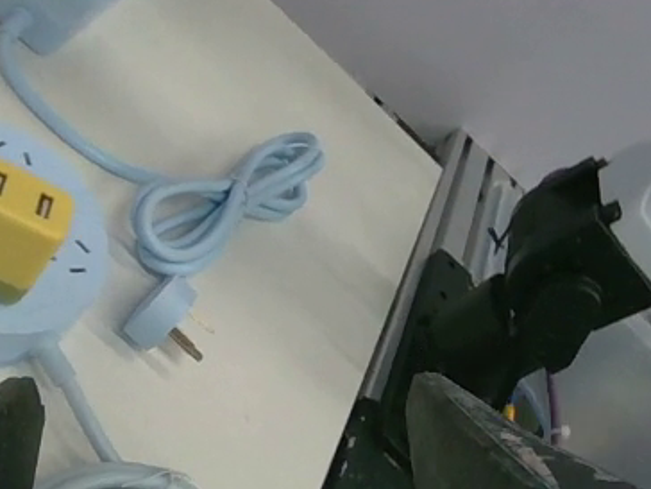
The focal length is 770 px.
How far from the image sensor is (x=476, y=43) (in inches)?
28.29

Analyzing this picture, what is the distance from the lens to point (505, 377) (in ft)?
1.53

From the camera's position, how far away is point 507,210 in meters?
0.72

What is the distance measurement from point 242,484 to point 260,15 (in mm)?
394

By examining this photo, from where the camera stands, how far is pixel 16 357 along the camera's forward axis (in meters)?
0.30

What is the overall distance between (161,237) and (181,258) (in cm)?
2.7

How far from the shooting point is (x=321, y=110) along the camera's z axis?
598mm

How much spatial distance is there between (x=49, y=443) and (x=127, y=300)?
89 mm

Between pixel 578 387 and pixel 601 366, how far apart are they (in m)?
0.06

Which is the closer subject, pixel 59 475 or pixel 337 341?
pixel 59 475

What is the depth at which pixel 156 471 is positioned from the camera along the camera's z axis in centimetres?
27.6

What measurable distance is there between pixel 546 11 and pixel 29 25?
45.1cm

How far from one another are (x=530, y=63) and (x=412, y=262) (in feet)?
0.85

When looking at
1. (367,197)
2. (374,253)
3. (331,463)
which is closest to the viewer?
(331,463)

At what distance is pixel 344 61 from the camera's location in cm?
75.1

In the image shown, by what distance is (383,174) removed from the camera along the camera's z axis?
1.988ft

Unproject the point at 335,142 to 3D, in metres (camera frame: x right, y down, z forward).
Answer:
(0.005, -0.075, 0.584)

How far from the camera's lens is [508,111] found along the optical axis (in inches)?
29.29

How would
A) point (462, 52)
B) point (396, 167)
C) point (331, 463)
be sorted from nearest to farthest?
point (331, 463) → point (396, 167) → point (462, 52)

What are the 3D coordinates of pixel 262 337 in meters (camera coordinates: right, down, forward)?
(-0.035, 0.050, 0.415)

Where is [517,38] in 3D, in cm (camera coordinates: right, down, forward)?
(16.4, -17.8, 70.8)

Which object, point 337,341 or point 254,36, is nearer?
point 337,341

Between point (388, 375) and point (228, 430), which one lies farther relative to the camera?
point (388, 375)
